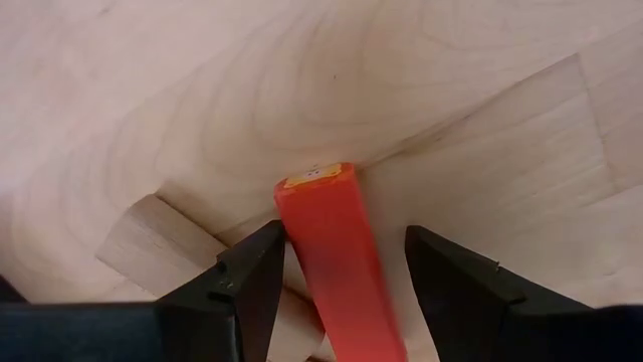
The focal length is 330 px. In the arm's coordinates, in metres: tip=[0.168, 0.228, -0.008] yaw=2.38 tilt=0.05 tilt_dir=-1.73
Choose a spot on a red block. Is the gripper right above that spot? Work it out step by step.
Red block: pixel (332, 251)
Where the gripper would land: (354, 240)
Error right in the picture ≈ -0.008 m
Error up in the picture ≈ 0.002 m
Picture right, in the arm's axes = (cos(yaw), sin(yaw)) = (cos(2.38), sin(2.38)) = (-0.724, 0.690)
Picture up, in the arm's axes = (-sin(yaw), cos(yaw)) = (-0.690, -0.724)
Move = error right * picture right + error up * picture up = -0.008 * (-0.724, 0.690) + 0.002 * (-0.690, -0.724) = (0.004, -0.007) m
New position = tip + move = (0.168, 0.228) + (0.004, -0.007) = (0.172, 0.221) m
Distance to move = sqrt(0.004^2 + (-0.007)^2) = 0.008 m
Lined up (within 0.02 m)? 0.008 < 0.02, so yes
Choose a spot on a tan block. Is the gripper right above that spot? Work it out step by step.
Tan block: pixel (151, 236)
Where the gripper would land: (354, 240)
Error right in the picture ≈ -0.060 m
Error up in the picture ≈ 0.009 m
Picture right, in the arm's axes = (cos(yaw), sin(yaw)) = (cos(2.38), sin(2.38)) = (-0.724, 0.690)
Picture up, in the arm's axes = (-sin(yaw), cos(yaw)) = (-0.690, -0.724)
Move = error right * picture right + error up * picture up = -0.060 * (-0.724, 0.690) + 0.009 * (-0.690, -0.724) = (0.037, -0.048) m
New position = tip + move = (0.168, 0.228) + (0.037, -0.048) = (0.205, 0.180) m
Distance to move = sqrt(0.037^2 + (-0.048)^2) = 0.061 m
Lined up (within 0.02 m)? 0.061 >= 0.02, so no
